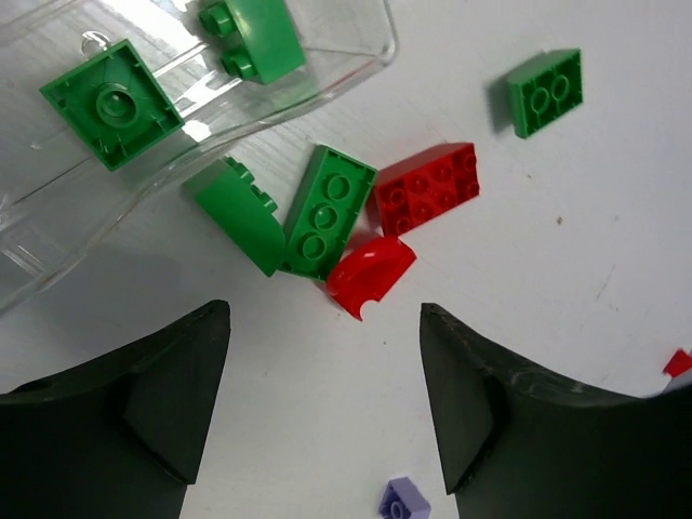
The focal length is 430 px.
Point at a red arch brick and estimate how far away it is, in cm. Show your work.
Pixel: (371, 276)
Edges: (338, 305), (398, 238)
Apparent size = √((398 - 338)² + (305 - 238)²) = 90 px
Actual size ≈ 4.8 cm
Distance from the camera = focal length × actual size / apparent size = 430 × 4.8 / 90 = 22.9 cm
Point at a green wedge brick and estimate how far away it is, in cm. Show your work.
Pixel: (238, 211)
Edges: (204, 169), (282, 250)
Apparent size = √((282 - 204)² + (250 - 169)²) = 112 px
Actual size ≈ 4.6 cm
Distance from the camera = focal length × actual size / apparent size = 430 × 4.6 / 112 = 17.7 cm
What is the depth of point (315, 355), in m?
0.254
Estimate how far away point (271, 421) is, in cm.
25.7
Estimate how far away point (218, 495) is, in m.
0.259
